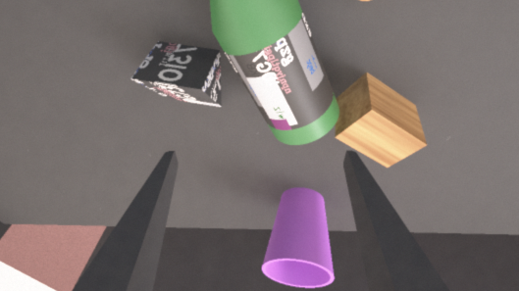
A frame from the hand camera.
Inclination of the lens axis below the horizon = 40°
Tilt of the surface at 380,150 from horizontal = 0°
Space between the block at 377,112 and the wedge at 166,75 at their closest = 3.5 inches
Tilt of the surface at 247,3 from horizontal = 32°
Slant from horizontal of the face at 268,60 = 11°
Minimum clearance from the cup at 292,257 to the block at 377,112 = 4.1 inches
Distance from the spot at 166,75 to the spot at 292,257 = 7.2 inches
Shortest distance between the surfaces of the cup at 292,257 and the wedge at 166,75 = 4.9 inches
